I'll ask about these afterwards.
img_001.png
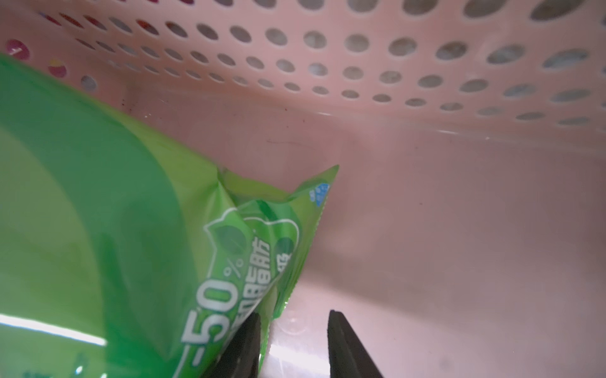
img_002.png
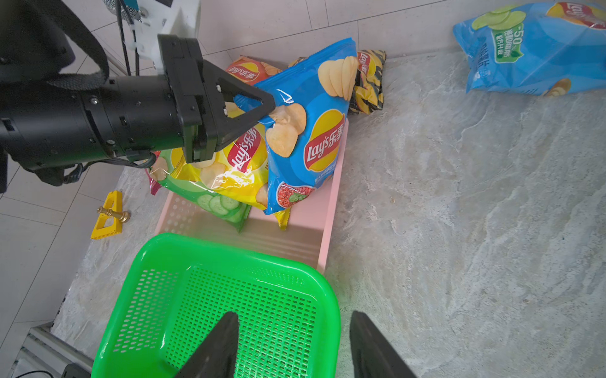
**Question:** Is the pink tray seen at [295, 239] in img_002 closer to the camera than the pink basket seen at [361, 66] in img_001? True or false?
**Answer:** False.

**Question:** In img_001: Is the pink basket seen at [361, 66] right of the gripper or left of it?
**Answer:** right

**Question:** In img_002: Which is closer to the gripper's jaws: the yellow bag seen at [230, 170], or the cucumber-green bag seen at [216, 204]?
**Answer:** yellow bag

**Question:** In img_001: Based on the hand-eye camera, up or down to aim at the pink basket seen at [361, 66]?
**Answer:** up

